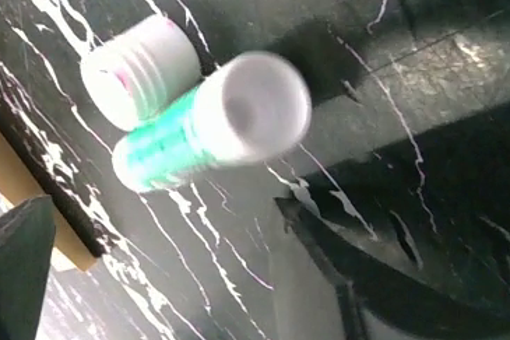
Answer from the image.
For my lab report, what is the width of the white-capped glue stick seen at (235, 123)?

0.7 inches

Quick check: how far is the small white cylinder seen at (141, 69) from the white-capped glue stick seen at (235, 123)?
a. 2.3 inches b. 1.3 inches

b

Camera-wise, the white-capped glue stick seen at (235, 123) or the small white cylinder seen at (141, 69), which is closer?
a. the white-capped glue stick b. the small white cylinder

a

